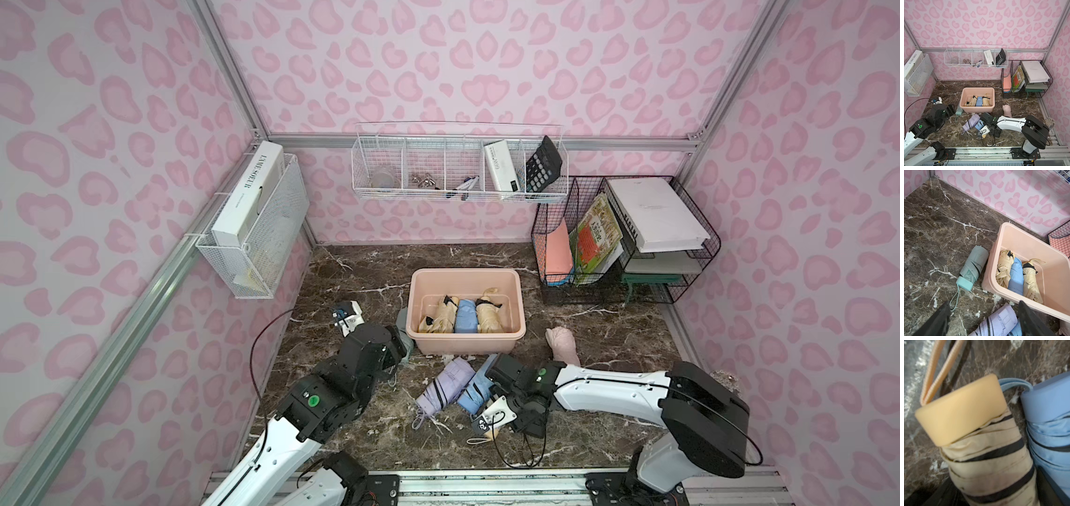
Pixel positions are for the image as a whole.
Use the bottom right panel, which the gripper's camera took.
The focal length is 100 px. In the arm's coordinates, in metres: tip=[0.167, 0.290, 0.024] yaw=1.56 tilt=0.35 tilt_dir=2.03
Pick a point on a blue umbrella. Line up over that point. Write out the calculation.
Blue umbrella: pixel (1063, 437)
Going straight down, the gripper lands at: (993, 464)
Gap right in the picture ≈ 0.048 m
Gap up in the picture ≈ 0.041 m
Picture right, in the arm's axes = (cos(yaw), sin(yaw)) = (cos(1.56), sin(1.56)) = (0.011, 1.000)
Picture up, in the arm's axes = (-sin(yaw), cos(yaw)) = (-1.000, 0.011)
Move = gap right × picture right + gap up × picture up = 0.048 × (0.011, 1.000) + 0.041 × (-1.000, 0.011) = (-0.040, 0.048) m
Goal = tip + move = (0.167, 0.290) + (-0.040, 0.048) = (0.127, 0.338) m
Length of the move = √((-0.040)² + 0.048²) = 0.062 m
Lined up before moving (within 0.02 m)? 0.062 ≥ 0.02, so no
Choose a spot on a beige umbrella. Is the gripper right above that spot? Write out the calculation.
Beige umbrella: pixel (987, 459)
Going straight down, the gripper lands at: (993, 464)
Gap right in the picture ≈ -0.015 m
Gap up in the picture ≈ 0.038 m
Picture right, in the arm's axes = (cos(yaw), sin(yaw)) = (cos(1.56), sin(1.56)) = (0.011, 1.000)
Picture up, in the arm's axes = (-sin(yaw), cos(yaw)) = (-1.000, 0.011)
Move = gap right × picture right + gap up × picture up = -0.015 × (0.011, 1.000) + 0.038 × (-1.000, 0.011) = (-0.038, -0.015) m
Goal = tip + move = (0.167, 0.290) + (-0.038, -0.015) = (0.129, 0.275) m
Length of the move = √((-0.038)² + (-0.015)²) = 0.041 m
Lined up (within 0.02 m)? 0.041 ≥ 0.02, so no
